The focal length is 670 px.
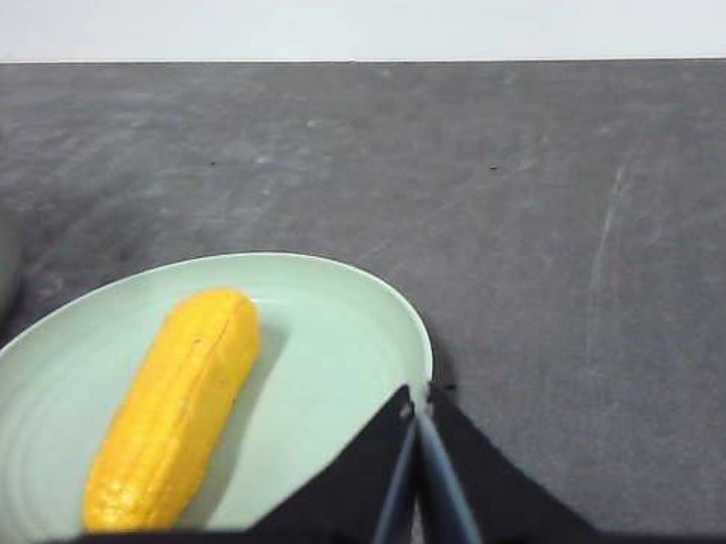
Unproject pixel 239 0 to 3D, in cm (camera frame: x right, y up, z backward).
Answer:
(-14.1, 31.1, -79.1)

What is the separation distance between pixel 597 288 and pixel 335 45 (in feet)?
1.737

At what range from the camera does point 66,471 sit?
290 mm

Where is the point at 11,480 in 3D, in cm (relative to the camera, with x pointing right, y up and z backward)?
(-14.1, -8.4, -28.6)

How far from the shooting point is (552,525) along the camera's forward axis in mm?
79

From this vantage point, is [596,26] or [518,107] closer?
[518,107]

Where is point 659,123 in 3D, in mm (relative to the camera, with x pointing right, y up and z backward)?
(251, 126, -556)

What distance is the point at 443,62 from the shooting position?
769 millimetres

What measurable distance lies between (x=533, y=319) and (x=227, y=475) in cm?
17.1

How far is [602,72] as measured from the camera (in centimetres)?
69.2

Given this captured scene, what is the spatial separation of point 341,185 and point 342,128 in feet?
0.384

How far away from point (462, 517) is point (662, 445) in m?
0.224

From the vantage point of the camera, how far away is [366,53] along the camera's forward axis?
78.7 centimetres

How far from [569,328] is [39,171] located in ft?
1.498

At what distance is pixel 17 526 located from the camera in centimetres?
26.4

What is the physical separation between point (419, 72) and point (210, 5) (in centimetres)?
26.0

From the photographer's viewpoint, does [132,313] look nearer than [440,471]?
No

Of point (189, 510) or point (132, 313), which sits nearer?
point (189, 510)

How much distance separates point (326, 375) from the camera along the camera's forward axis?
1.058ft

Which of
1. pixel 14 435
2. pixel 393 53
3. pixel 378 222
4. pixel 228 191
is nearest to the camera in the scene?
pixel 14 435

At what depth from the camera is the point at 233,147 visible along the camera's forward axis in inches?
23.41

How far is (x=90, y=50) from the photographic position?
867mm

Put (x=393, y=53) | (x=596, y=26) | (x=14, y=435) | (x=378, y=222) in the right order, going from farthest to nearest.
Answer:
(x=393, y=53) > (x=596, y=26) > (x=378, y=222) > (x=14, y=435)
